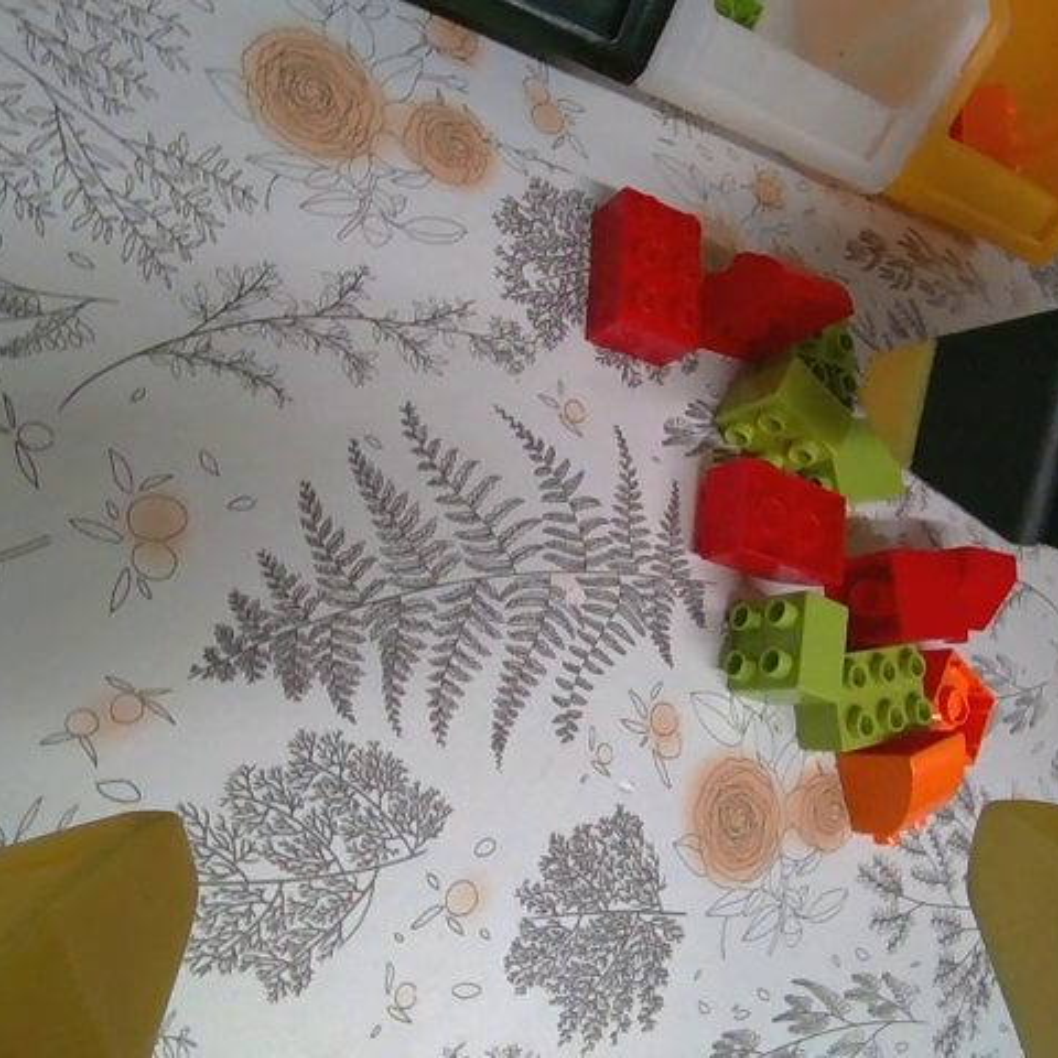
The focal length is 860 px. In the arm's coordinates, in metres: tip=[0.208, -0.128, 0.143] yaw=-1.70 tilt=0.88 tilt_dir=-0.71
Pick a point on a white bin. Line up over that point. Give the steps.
White bin: pixel (838, 82)
Spot straight below the gripper: (267, 796)
Error right in the image ≈ 0.166 m
Error up in the image ≈ 0.237 m
Image right, in the arm's axes = (cos(yaw), sin(yaw)) = (cos(-1.70), sin(-1.70)) = (-0.129, -0.992)
Image up, in the arm's axes = (-sin(yaw), cos(yaw)) = (0.992, -0.129)
Move = error right · image right + error up · image up = 0.166 · (-0.129, -0.992) + 0.237 · (0.992, -0.129) = (0.214, -0.195) m
Target = tip + move = (0.208, -0.128) + (0.214, -0.195) = (0.422, -0.323) m
Length of the move = √(0.214² + (-0.195)²) = 0.290 m
Lined up already (within 0.02 m)? 0.290 ≥ 0.02, so no
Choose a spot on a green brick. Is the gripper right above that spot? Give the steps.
Green brick: pixel (785, 644)
Spot straight below the gripper: (267, 796)
Error right in the image ≈ 0.149 m
Error up in the image ≈ 0.042 m
Image right, in the arm's axes = (cos(yaw), sin(yaw)) = (cos(-1.70), sin(-1.70)) = (-0.129, -0.992)
Image up, in the arm's axes = (-sin(yaw), cos(yaw)) = (0.992, -0.129)
Move = error right · image right + error up · image up = 0.149 · (-0.129, -0.992) + 0.042 · (0.992, -0.129) = (0.022, -0.153) m
Target = tip + move = (0.208, -0.128) + (0.022, -0.153) = (0.230, -0.281) m
Length of the move = √(0.022² + (-0.153)²) = 0.155 m
Lined up (within 0.02 m)? 0.155 ≥ 0.02, so no
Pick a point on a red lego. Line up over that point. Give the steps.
Red lego: pixel (765, 523)
Spot straight below the gripper: (267, 796)
Error right in the image ≈ 0.143 m
Error up in the image ≈ 0.079 m
Image right, in the arm's axes = (cos(yaw), sin(yaw)) = (cos(-1.70), sin(-1.70)) = (-0.129, -0.992)
Image up, in the arm's axes = (-sin(yaw), cos(yaw)) = (0.992, -0.129)
Move = error right · image right + error up · image up = 0.143 · (-0.129, -0.992) + 0.079 · (0.992, -0.129) = (0.060, -0.152) m
Target = tip + move = (0.208, -0.128) + (0.060, -0.152) = (0.268, -0.280) m
Length of the move = √(0.060² + (-0.152)²) = 0.163 m
Lined up already (within 0.02 m)? 0.163 ≥ 0.02, so no
